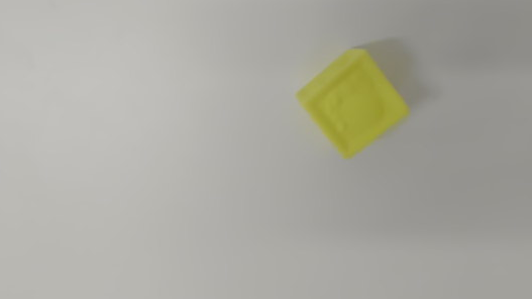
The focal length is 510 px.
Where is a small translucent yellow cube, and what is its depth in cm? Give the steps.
Location: (351, 100)
Opposite edges: (327, 69), (379, 135)
Apparent span = √((379 - 327)² + (135 - 69)²) = 84 px
Actual span ≈ 6.1 cm
Depth = focal length × actual span / apparent span = 510 × 6.1 / 84 = 37.0 cm
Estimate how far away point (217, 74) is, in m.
0.403
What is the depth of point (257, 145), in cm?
41.9
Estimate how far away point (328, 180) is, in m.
0.425
